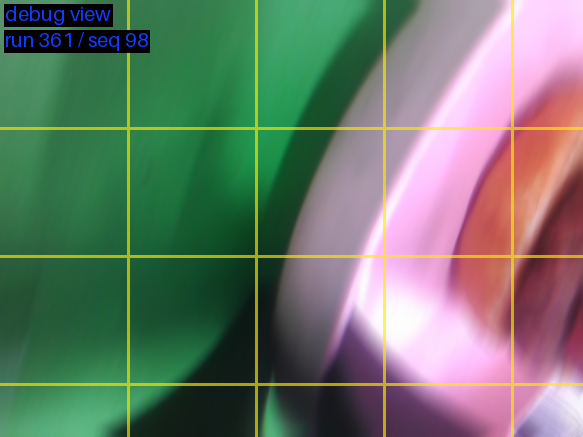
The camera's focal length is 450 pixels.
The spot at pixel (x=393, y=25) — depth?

10.6 centimeters

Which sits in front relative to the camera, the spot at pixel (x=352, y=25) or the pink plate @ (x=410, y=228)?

The spot at pixel (x=352, y=25)

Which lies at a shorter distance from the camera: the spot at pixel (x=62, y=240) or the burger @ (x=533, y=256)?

The spot at pixel (x=62, y=240)

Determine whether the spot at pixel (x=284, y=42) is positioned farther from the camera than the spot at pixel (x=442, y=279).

Nope

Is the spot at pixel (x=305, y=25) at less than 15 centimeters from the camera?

Yep

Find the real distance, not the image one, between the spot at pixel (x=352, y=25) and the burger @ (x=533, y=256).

9.5 centimeters

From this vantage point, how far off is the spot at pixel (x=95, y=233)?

8.1 centimeters

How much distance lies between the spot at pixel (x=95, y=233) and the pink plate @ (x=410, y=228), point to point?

9.0 centimeters

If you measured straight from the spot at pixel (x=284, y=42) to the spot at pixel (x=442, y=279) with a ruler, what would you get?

11.1 centimeters

